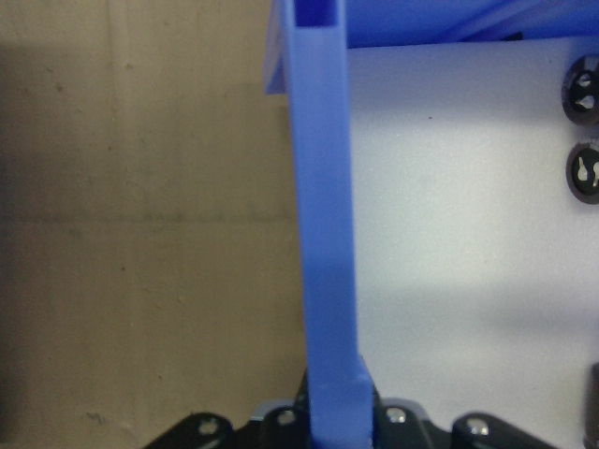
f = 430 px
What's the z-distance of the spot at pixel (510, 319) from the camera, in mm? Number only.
235
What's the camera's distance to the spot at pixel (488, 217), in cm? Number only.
22.5
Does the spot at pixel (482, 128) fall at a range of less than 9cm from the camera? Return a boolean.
false
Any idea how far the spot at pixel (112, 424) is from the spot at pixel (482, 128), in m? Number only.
0.288
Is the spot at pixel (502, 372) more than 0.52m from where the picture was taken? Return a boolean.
false
